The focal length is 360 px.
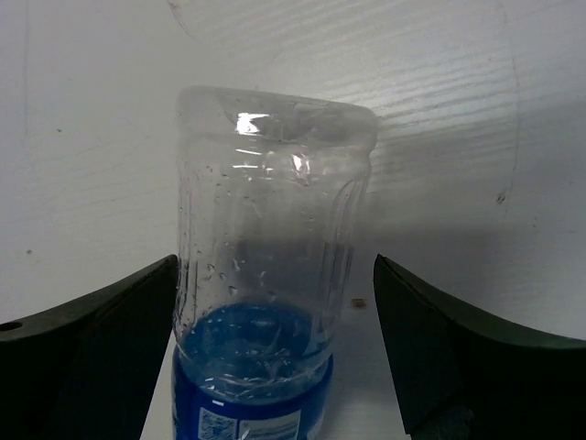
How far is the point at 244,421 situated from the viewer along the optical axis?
120mm

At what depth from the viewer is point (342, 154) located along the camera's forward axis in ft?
0.50

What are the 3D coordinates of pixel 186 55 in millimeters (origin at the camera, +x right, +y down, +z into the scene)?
(-51, -81, 170)

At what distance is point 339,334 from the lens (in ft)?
0.56

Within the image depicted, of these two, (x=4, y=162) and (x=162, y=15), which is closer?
(x=162, y=15)

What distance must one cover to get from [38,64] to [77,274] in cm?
12.1

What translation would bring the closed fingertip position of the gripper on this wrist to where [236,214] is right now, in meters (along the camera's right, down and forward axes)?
(-0.020, -0.021, 0.015)

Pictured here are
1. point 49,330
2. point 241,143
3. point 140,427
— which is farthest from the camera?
point 241,143

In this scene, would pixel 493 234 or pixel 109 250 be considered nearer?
pixel 493 234

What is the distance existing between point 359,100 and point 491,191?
0.06 m

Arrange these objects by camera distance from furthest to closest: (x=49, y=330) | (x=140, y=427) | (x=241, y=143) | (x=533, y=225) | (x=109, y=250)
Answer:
(x=109, y=250) → (x=241, y=143) → (x=533, y=225) → (x=140, y=427) → (x=49, y=330)

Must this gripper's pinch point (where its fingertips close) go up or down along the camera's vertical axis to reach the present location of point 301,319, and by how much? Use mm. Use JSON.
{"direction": "down", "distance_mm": 19}

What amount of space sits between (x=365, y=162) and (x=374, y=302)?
63mm

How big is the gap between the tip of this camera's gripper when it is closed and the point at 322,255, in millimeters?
24

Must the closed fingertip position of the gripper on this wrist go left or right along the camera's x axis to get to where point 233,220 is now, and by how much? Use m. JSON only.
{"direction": "left", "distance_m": 0.021}

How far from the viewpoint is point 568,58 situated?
0.13 meters

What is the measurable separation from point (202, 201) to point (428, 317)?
0.385 feet

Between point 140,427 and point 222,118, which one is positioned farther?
point 222,118

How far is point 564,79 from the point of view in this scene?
0.417ft

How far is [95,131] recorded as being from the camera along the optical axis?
19.4cm

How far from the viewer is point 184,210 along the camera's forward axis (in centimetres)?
18.4

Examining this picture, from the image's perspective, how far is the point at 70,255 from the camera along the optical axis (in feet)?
0.71

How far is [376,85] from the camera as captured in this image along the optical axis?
0.481 ft

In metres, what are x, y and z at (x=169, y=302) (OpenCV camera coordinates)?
(-0.047, 0.029, 0.136)

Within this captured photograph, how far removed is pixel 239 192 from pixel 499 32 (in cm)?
11.9

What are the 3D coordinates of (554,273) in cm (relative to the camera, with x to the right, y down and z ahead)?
(10.2, 1.9, 13.9)

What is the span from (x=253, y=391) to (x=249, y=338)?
1.7cm
